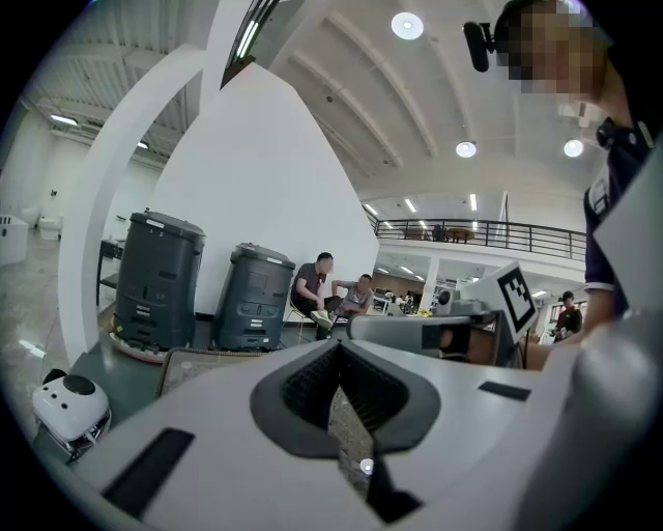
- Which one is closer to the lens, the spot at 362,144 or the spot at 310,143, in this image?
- The spot at 310,143 is in front.
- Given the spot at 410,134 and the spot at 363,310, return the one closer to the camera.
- The spot at 363,310.
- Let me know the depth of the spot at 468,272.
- It's 4.86 m away.
